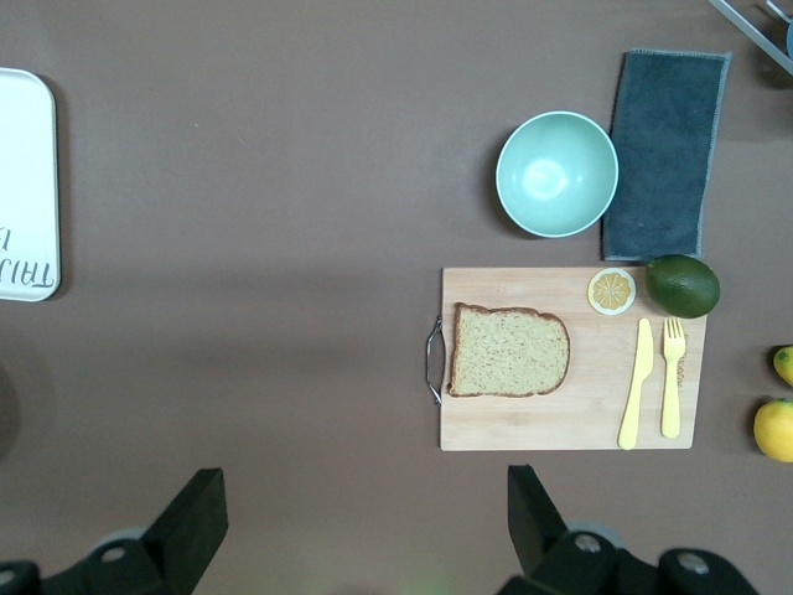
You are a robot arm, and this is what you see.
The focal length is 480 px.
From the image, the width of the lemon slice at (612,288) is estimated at 5.9 cm.
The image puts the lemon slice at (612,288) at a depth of 58.1 cm.
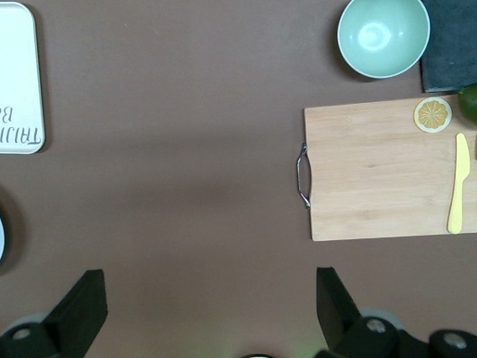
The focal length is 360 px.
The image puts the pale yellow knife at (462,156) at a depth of 58.9 cm.
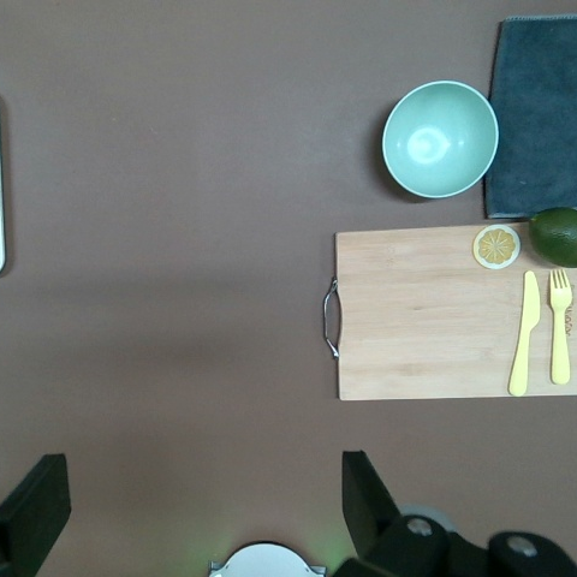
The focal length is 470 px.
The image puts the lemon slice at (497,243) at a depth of 60.0 cm.
